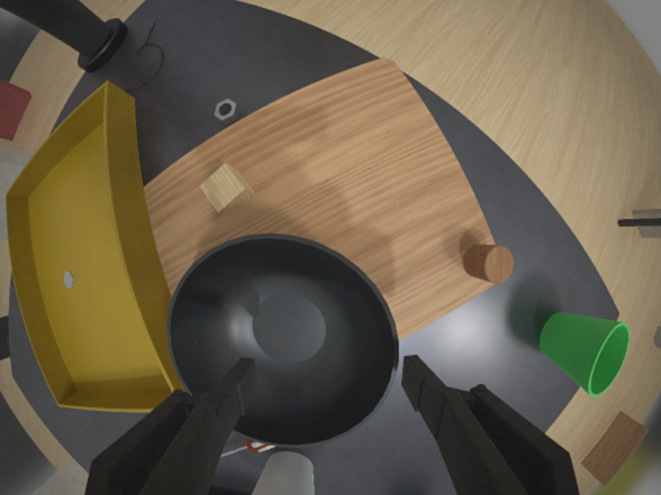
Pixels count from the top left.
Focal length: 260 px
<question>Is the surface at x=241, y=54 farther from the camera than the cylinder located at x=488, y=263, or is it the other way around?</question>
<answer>The surface at x=241, y=54 is the farther one.</answer>
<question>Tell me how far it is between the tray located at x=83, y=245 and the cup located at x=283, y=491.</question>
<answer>33.0 centimetres</answer>
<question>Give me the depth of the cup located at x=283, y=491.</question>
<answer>15.9 centimetres.</answer>
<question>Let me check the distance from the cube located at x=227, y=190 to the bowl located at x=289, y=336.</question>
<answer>~12.6 centimetres</answer>
